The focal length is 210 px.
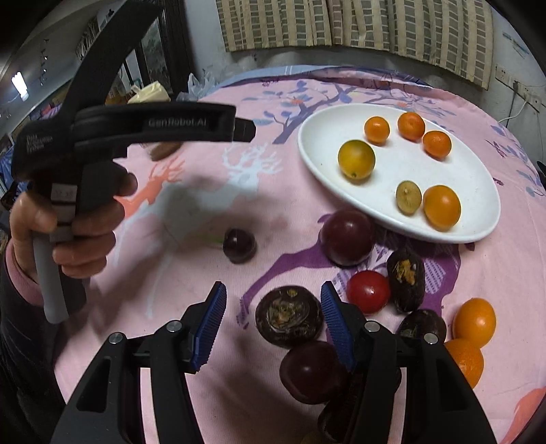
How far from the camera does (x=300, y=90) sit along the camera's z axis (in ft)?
1.312

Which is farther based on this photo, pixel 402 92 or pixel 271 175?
pixel 402 92

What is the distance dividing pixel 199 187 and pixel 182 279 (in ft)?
0.385

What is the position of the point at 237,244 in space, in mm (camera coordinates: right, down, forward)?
(-27, 8, 153)

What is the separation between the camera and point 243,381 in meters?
0.111

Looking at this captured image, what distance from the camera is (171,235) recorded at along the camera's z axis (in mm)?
195

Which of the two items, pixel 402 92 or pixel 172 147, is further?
pixel 402 92

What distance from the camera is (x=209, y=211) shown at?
0.207 meters

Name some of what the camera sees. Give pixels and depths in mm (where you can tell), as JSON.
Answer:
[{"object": "red tomato", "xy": [368, 291], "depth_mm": 117}, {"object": "dark round fruit", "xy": [288, 316], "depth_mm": 116}, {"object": "cherry", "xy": [239, 245], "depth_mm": 153}, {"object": "white plate", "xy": [477, 177]}, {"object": "larger yellow-orange fruit", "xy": [356, 160], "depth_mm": 175}]

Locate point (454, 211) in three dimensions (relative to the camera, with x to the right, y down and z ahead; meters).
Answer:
(0.150, -0.018, 0.127)

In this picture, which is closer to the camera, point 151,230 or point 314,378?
point 314,378

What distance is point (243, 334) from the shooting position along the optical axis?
0.131 metres

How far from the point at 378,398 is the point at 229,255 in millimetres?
137

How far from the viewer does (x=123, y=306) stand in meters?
0.151

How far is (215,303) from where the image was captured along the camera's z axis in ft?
0.315

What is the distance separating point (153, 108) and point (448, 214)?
0.212 metres

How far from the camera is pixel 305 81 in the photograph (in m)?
0.424

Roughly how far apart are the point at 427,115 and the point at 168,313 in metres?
0.532
